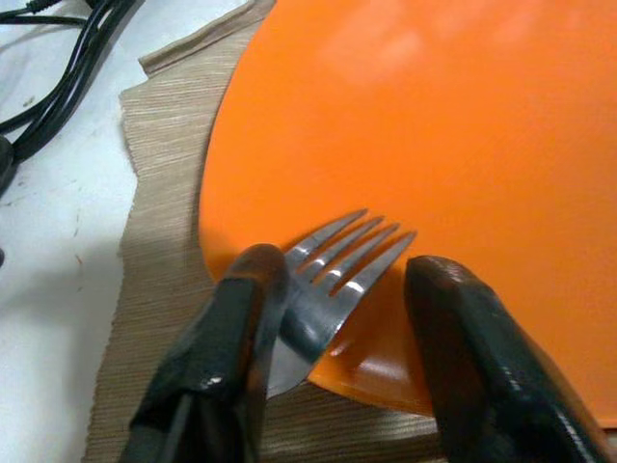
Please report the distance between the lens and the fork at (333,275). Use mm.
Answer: 104 millimetres
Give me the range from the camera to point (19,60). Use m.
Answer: 0.269 metres
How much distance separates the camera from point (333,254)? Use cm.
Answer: 11.0 centimetres
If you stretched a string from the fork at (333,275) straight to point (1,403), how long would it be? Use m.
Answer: 0.135 metres
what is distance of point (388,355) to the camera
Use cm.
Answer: 9.1 centimetres
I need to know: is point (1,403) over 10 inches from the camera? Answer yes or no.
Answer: no
